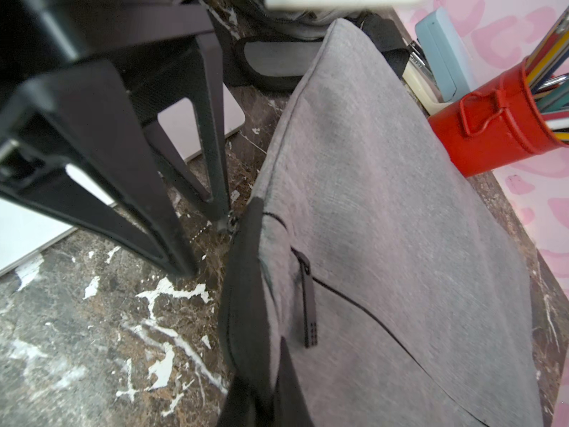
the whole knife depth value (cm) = Not in the image
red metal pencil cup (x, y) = (490, 130)
